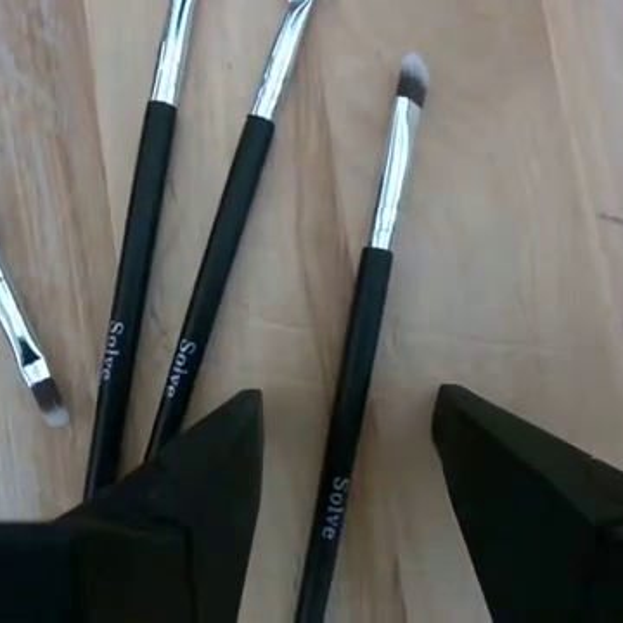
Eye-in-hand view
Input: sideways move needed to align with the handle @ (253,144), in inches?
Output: Left by 0.7 in.
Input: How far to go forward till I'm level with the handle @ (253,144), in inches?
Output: 0.6 in.
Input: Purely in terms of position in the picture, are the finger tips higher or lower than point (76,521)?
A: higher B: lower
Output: A: higher
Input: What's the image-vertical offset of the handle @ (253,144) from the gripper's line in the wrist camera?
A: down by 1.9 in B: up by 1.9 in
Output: B: up by 1.9 in
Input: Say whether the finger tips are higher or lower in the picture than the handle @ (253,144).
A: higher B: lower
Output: B: lower
